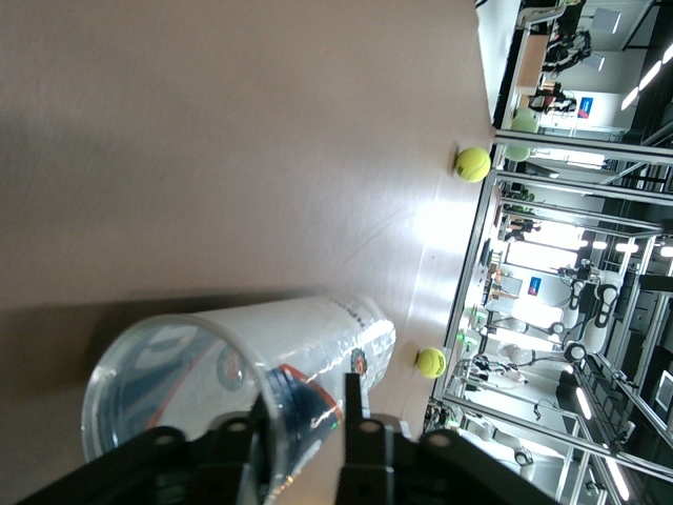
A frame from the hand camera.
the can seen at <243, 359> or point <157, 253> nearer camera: The can seen at <243, 359>.
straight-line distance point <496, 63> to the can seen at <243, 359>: 122.2 cm.
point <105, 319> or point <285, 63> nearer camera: Point <105, 319>.
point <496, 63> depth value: 111.5 cm.
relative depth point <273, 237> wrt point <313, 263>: -6.1 cm.
